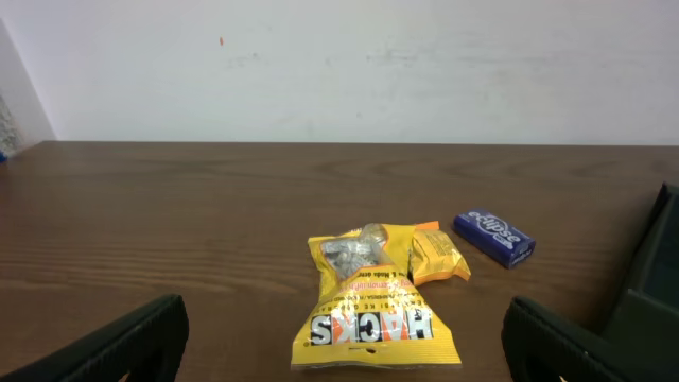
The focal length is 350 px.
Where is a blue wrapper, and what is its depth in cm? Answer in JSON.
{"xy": [484, 229], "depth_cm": 35.9}
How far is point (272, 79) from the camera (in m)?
0.564
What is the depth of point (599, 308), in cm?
30.3
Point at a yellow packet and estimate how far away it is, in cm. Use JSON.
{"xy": [437, 260], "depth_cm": 31.7}
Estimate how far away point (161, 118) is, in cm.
60.5
